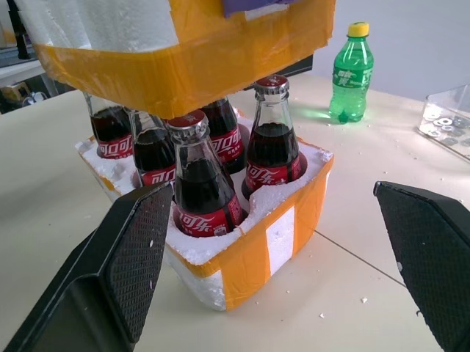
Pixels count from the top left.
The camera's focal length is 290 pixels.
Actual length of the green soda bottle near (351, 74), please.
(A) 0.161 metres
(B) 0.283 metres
A
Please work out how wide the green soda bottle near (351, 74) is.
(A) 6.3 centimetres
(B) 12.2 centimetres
A
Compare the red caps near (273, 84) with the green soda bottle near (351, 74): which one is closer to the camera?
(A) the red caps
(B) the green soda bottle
A
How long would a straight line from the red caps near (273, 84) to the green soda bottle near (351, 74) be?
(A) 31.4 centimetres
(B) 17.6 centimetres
A
